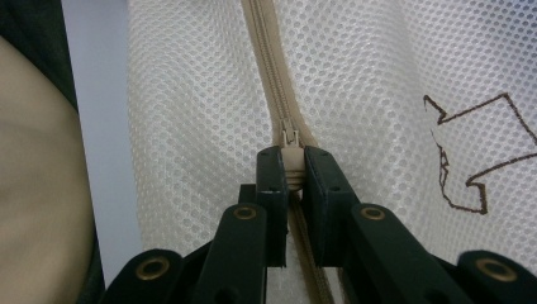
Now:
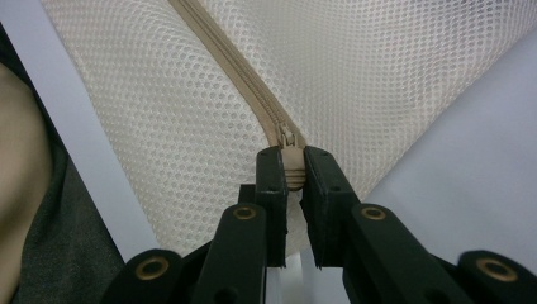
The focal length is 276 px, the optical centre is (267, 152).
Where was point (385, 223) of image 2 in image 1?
on the gripper
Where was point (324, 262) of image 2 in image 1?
on the gripper
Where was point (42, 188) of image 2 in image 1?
[72, 292]
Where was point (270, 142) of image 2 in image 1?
moved
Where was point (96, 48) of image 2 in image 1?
hidden
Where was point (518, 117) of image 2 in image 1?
out of view
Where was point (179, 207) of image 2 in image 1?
moved
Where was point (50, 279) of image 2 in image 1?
out of view
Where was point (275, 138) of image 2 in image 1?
moved
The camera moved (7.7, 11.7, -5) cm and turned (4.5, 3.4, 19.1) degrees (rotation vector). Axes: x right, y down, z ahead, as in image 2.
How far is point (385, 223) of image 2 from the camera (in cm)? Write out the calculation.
Same point in image 1: it moves with the camera, so can't triangulate
Depth ≈ 6.6 cm
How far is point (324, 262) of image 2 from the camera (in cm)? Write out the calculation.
Same point in image 1: it moves with the camera, so can't triangulate
Depth ≈ 8.0 cm
